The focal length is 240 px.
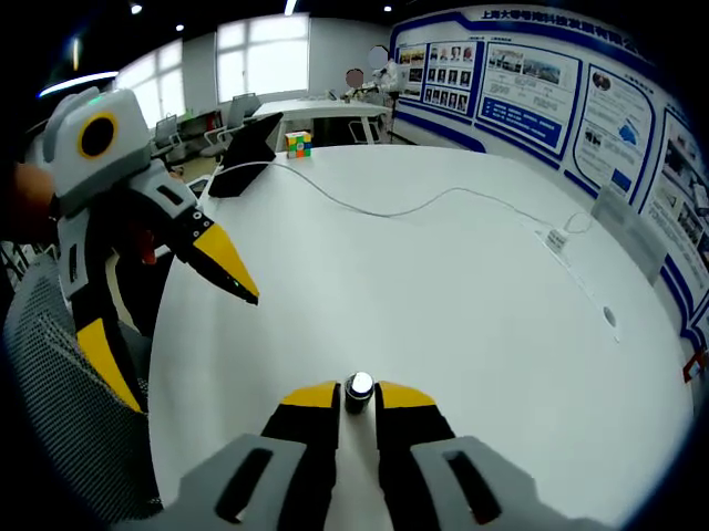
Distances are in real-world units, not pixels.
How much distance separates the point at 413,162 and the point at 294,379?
53.8 cm

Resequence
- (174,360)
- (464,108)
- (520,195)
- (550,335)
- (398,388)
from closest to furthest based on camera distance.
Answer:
(398,388) < (174,360) < (550,335) < (520,195) < (464,108)

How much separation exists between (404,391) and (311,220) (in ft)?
0.85

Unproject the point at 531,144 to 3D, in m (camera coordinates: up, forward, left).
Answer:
(1.214, 1.491, -1.620)

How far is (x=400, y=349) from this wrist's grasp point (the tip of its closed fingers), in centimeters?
6.5

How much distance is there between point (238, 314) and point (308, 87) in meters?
4.51

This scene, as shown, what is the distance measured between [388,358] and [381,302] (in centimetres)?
5.8

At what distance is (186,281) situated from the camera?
217mm

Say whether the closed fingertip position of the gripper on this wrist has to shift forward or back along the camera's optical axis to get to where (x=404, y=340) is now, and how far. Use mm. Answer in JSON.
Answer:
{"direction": "forward", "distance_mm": 64}

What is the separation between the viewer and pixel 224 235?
10.9cm

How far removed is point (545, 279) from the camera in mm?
253

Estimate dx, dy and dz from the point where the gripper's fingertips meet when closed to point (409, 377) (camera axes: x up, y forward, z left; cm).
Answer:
(-2.0, 4.0, -3.5)

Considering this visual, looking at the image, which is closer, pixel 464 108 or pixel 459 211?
pixel 459 211

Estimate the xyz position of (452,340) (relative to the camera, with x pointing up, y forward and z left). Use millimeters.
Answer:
(-60, 190, -83)

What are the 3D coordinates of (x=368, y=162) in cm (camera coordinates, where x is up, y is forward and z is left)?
(25.3, 48.8, -2.2)

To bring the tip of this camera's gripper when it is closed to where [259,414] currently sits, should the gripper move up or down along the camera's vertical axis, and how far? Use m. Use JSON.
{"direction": "down", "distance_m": 0.041}

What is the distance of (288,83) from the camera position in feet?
9.68

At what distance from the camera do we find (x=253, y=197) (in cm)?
35.5

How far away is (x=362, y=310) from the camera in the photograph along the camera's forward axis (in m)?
0.21

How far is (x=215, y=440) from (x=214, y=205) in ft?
1.19

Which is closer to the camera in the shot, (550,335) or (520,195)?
(550,335)

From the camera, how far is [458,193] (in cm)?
40.9

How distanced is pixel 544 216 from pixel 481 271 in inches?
13.70

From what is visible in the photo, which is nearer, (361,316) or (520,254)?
(361,316)

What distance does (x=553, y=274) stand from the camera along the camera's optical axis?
262 millimetres

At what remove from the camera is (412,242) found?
11.17 inches

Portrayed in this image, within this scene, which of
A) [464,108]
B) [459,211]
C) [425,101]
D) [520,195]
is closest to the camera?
[459,211]
